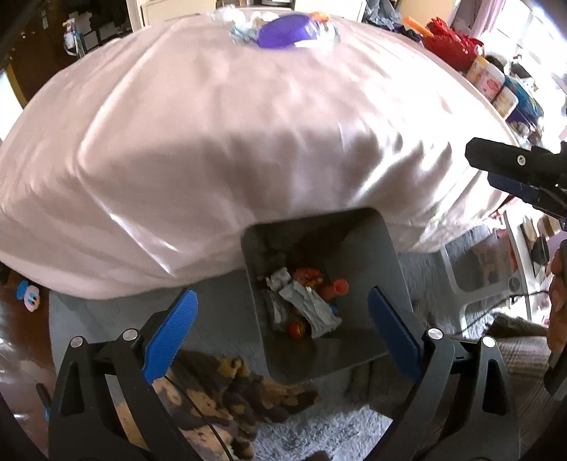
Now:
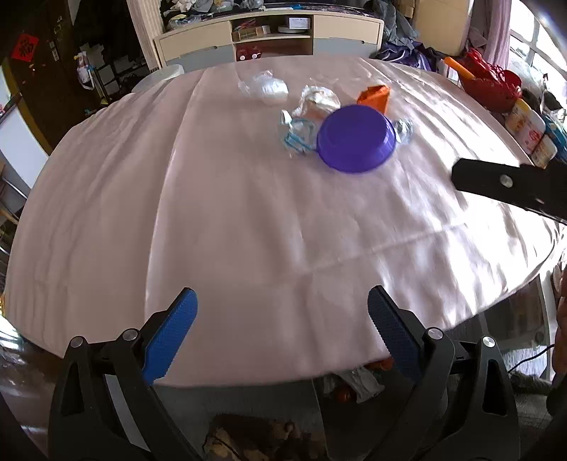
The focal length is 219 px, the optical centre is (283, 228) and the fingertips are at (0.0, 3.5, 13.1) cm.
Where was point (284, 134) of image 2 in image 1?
[230, 28]
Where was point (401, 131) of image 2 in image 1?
[328, 30]
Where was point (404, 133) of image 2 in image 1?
[330, 31]
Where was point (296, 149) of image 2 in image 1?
[238, 37]
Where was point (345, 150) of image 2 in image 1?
[274, 33]
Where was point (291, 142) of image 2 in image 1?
[235, 32]
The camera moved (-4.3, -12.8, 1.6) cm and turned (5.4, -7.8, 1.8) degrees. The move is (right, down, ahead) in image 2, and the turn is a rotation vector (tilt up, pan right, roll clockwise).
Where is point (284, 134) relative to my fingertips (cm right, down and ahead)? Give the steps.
Same point in image 1: (230, 28)
Lens distortion: too large to triangulate
Depth ≈ 18.5 cm
Right of the camera ≈ 0.0 cm
Down from the camera ≈ -8.5 cm
From the fingertips = (right, down, depth) − fingertips = (0.0, -8.5, 18.5) − (0.0, 3.5, 13.1) = (0.0, -12.0, 5.4) cm
Would closing now pinch that exact spot? no
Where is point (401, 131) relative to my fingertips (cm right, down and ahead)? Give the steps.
Same point in image 1: (328, 30)
Lens distortion: too large to triangulate
Depth ≈ 17.5 cm
Right of the camera ≈ 11.4 cm
Down from the camera ≈ -9.4 cm
From the fingertips = (right, down, depth) − fingertips = (11.4, -9.4, 17.5) − (0.0, 3.5, 13.1) = (11.4, -12.9, 4.4) cm
Would closing now pinch that exact spot? no
